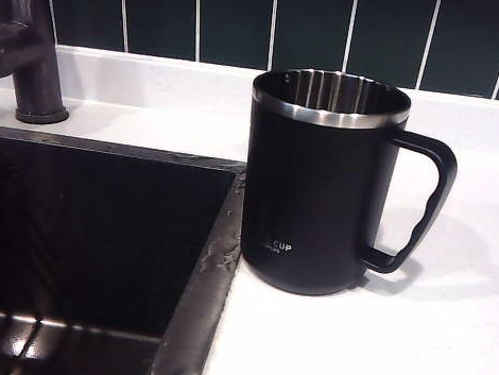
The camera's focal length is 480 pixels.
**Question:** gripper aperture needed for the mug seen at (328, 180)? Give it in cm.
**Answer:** 10.6 cm

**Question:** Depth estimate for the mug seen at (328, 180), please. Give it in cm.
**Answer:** 24.3 cm

